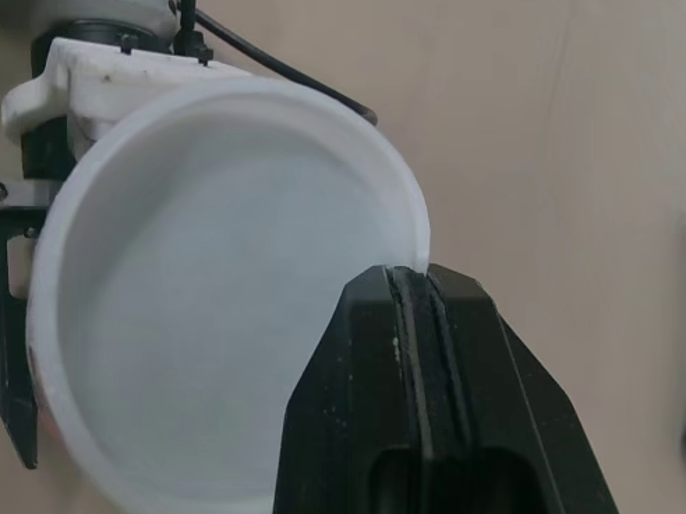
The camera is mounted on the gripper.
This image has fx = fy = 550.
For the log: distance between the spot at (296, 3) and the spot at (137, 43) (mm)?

I get 118 millimeters.

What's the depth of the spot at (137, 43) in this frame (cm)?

It's roughly 18.9 centimeters from the lens.

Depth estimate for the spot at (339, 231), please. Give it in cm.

The camera is 10.3 centimeters from the spot at (339, 231).

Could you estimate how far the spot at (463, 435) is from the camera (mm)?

About 59 millimeters.

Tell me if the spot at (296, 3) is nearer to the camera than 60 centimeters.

Yes.

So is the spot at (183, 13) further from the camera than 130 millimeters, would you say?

Yes.

